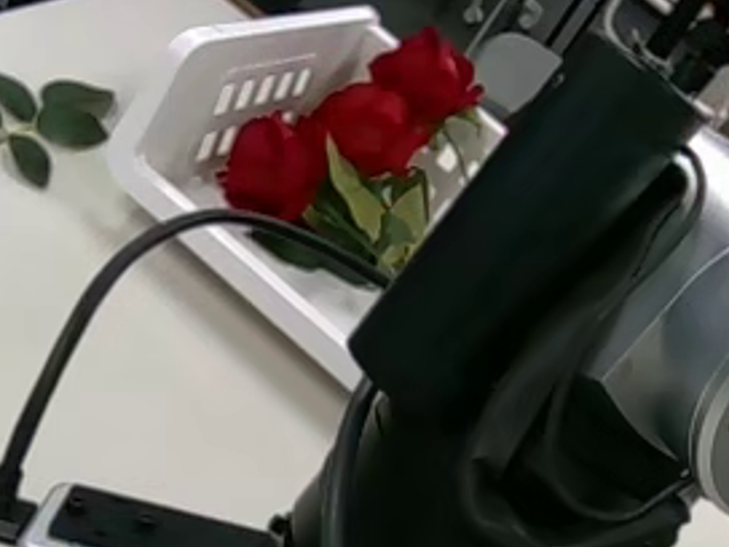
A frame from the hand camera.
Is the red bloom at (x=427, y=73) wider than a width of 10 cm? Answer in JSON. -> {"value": false}
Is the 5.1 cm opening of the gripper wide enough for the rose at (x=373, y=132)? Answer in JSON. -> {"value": false}
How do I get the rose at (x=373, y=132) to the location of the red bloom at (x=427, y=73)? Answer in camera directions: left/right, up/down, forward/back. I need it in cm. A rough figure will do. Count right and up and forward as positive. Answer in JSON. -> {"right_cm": 4, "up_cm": 5, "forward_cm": 2}
